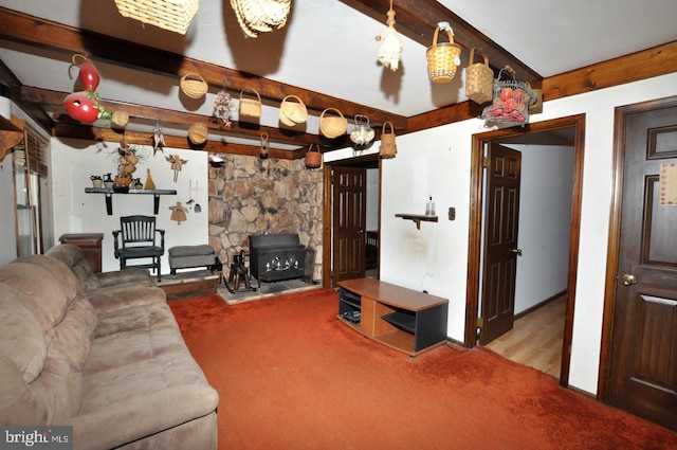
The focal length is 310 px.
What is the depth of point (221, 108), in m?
2.324
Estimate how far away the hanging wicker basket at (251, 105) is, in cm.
216.0
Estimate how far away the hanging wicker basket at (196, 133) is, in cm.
316.6
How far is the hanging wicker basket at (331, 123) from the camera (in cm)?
238.3
